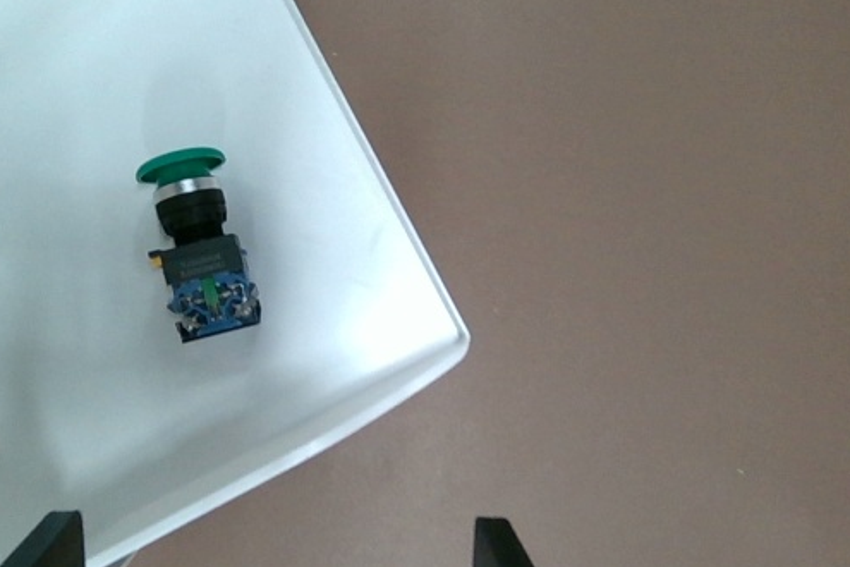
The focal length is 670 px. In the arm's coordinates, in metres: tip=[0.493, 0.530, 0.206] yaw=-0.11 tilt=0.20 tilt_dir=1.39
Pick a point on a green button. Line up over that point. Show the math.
Green button: pixel (194, 246)
Spot straight below the gripper: (296, 462)
Offset right in the image ≈ -0.041 m
Offset up in the image ≈ 0.090 m
Image right, in the arm's axes = (cos(yaw), sin(yaw)) = (cos(-0.11), sin(-0.11)) = (0.994, -0.110)
Image up, in the arm's axes = (-sin(yaw), cos(yaw)) = (0.110, 0.994)
Move = offset right × image right + offset up × image up = -0.041 × (0.994, -0.110) + 0.090 × (0.110, 0.994) = (-0.031, 0.094) m
New position = tip + move = (0.493, 0.530) + (-0.031, 0.094) = (0.462, 0.624) m
Length of the move = √((-0.031)² + 0.094²) = 0.099 m
Already lined up (within 0.02 m)? 0.099 ≥ 0.02, so no
